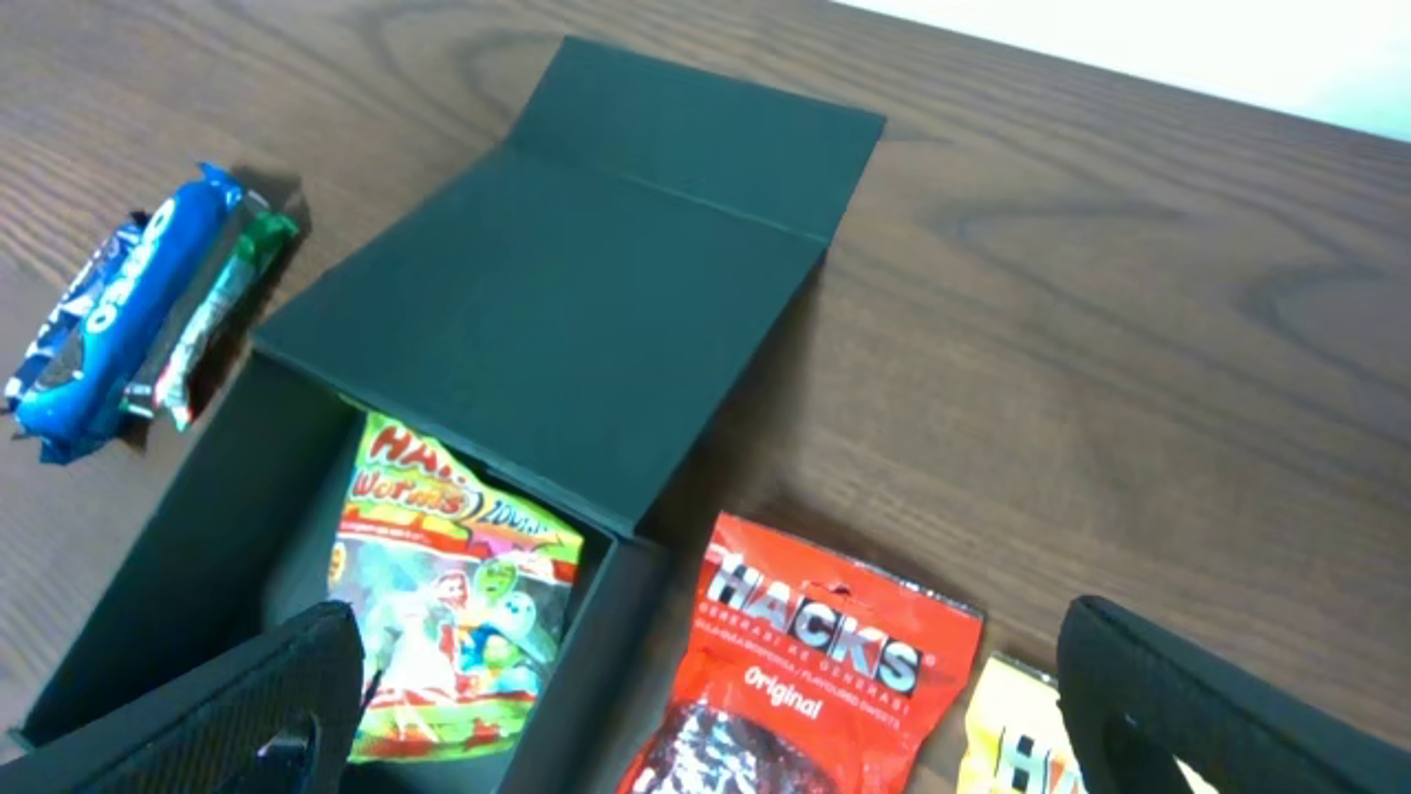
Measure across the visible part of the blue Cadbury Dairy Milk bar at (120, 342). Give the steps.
True span: about 17.7 cm
Endpoints: (44, 450), (235, 182)
Apparent span = sqrt((235 - 44)^2 + (450 - 182)^2) = 329 px
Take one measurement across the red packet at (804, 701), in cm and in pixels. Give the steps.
True span: about 9.4 cm
Endpoints: (684, 656), (917, 743)
Apparent span = sqrt((917 - 684)^2 + (743 - 656)^2) = 249 px
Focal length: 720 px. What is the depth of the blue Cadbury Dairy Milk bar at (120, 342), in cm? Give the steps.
Distance = focal length * true span / apparent span = 720 * 17.7 / 329 = 38.7 cm
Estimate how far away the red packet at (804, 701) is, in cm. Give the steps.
Distance = focal length * true span / apparent span = 720 * 9.4 / 249 = 27.2 cm
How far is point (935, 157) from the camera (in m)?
0.356
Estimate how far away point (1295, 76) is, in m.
0.312
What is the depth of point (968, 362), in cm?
32.4
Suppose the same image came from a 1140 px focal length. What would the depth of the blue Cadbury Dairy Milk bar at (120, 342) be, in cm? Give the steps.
Distance = focal length * true span / apparent span = 1140 * 17.7 / 329 = 61.3 cm
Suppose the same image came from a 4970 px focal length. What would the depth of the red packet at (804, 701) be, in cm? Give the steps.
Distance = focal length * true span / apparent span = 4970 * 9.4 / 249 = 187.6 cm
